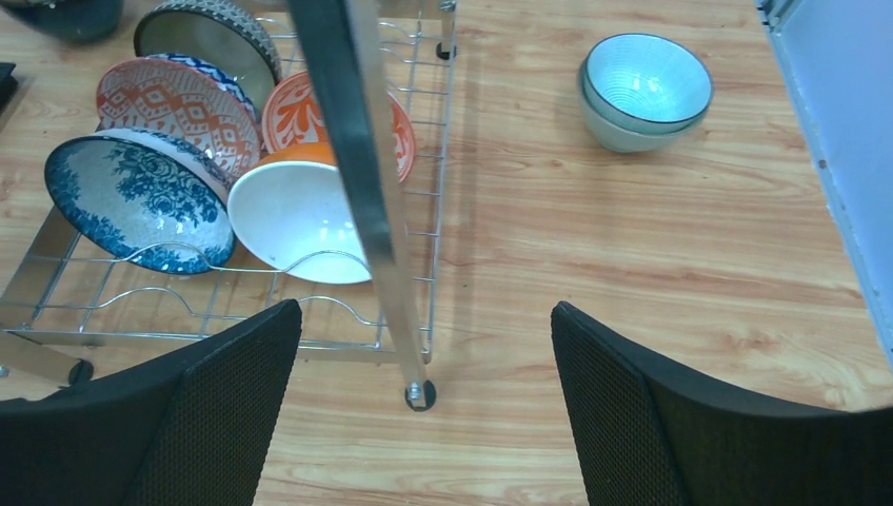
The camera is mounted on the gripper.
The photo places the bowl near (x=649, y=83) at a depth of 43 centimetres.
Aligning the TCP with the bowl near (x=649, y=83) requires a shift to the right.
